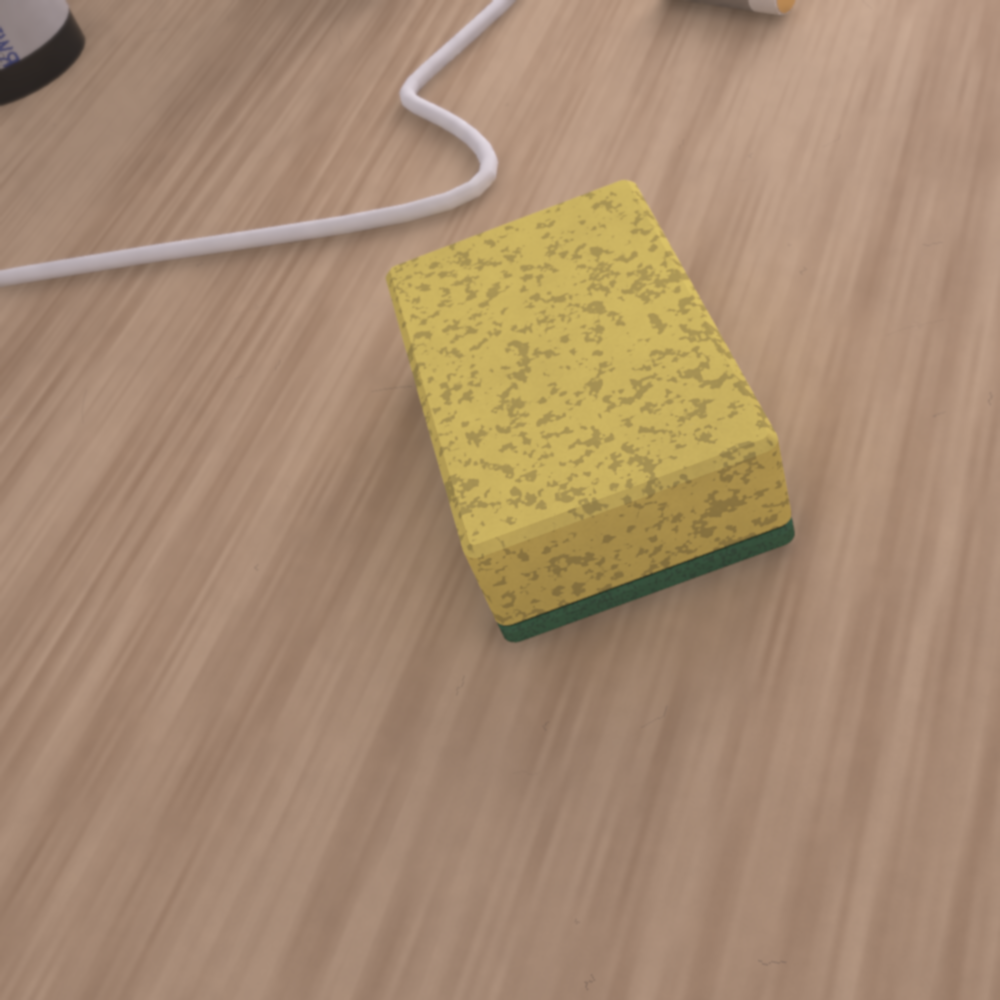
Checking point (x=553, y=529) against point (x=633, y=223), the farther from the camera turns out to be point (x=633, y=223).
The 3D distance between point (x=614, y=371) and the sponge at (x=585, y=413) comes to 1.4 cm.
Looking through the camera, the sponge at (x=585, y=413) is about 30.2 cm away.
